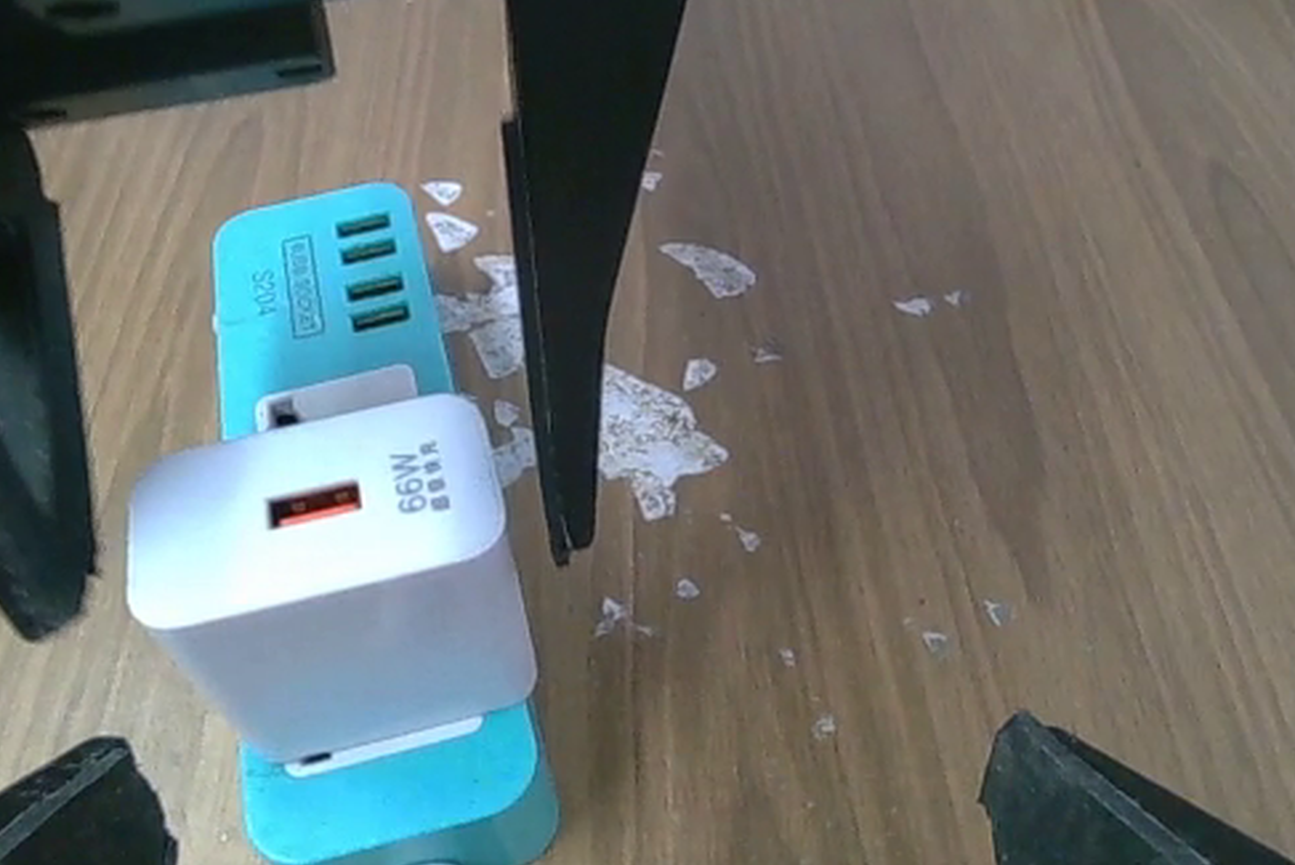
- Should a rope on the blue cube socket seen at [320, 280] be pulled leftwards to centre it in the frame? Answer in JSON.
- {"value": "no"}
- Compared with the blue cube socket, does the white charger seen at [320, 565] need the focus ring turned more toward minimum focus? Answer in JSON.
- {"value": "yes"}
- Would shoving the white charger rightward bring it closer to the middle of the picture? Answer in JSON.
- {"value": "yes"}
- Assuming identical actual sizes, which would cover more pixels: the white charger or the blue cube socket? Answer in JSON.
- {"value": "the white charger"}
